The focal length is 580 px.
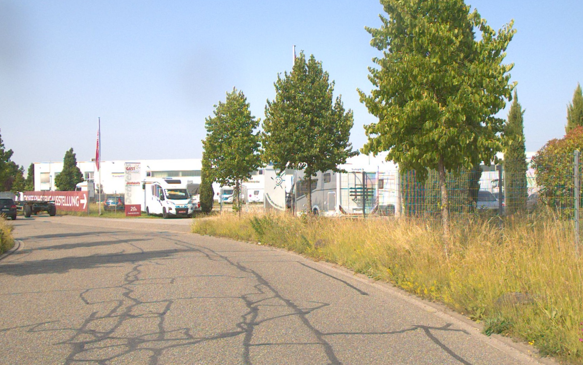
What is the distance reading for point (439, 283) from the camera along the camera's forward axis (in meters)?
8.38

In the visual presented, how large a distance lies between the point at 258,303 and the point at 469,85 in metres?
4.97

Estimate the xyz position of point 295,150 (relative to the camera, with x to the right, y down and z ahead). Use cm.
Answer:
(11, -91, 1730)

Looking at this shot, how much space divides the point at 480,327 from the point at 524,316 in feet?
2.37

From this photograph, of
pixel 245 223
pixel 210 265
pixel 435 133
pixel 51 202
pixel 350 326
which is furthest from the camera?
pixel 51 202

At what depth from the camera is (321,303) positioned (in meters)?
7.97

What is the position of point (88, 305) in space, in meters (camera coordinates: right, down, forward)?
(-2.75, 1.60, 7.94)

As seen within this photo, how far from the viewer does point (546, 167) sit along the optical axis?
12455 millimetres

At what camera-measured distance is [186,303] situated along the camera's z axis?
26.1ft

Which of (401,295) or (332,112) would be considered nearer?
(401,295)

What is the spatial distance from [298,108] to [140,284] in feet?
29.3

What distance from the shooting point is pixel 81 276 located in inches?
428

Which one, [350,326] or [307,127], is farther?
[307,127]

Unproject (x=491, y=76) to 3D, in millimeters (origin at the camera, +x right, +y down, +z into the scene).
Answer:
(3331, -1684, 9665)

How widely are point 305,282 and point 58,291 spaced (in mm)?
3964

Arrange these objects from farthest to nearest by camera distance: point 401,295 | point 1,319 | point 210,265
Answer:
1. point 210,265
2. point 401,295
3. point 1,319

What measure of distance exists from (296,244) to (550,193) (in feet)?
21.5

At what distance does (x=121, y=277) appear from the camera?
1063 centimetres

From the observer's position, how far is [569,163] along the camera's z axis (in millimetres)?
11303

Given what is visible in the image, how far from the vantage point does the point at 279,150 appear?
17.1 meters

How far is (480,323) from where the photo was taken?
6.69 meters

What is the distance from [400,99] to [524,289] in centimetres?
482
